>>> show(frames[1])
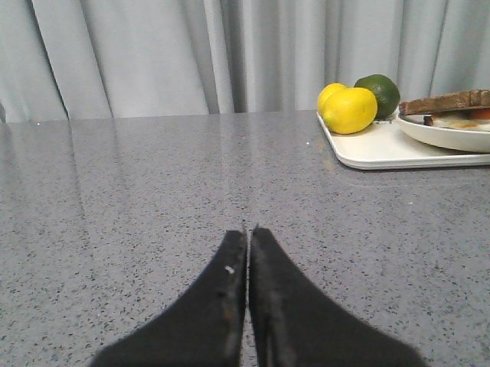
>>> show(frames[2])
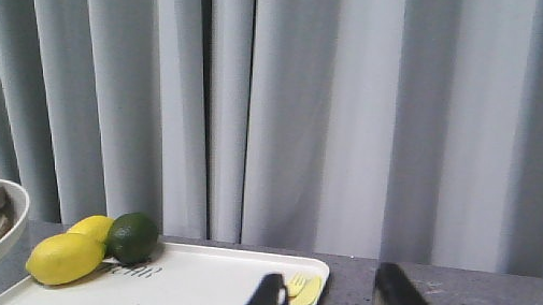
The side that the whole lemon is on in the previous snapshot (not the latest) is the right.
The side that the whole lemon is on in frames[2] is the left.
